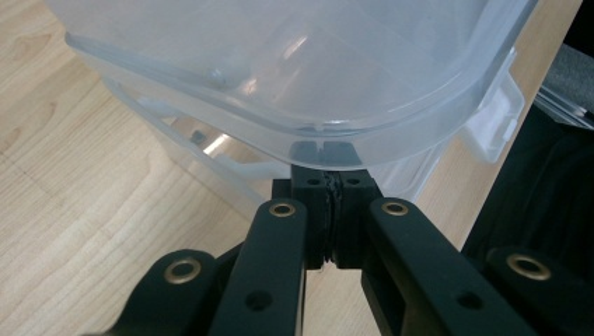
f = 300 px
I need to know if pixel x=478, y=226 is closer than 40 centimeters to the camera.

Yes.

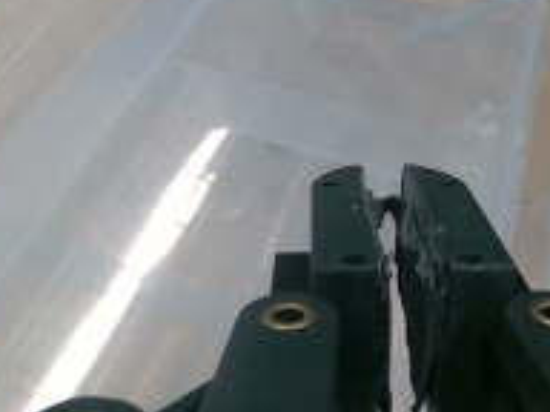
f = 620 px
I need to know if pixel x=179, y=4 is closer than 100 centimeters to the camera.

Yes.

